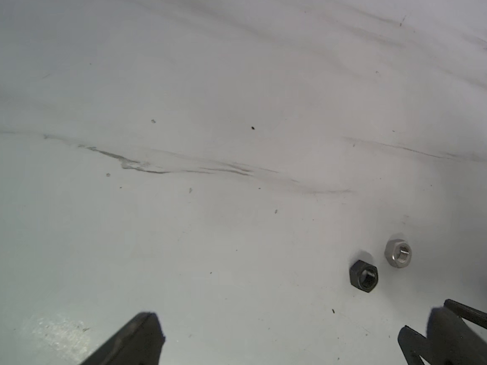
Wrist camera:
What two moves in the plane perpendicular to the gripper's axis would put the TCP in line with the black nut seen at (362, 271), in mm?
right 73 mm / down 113 mm

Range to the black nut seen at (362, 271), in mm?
259 mm

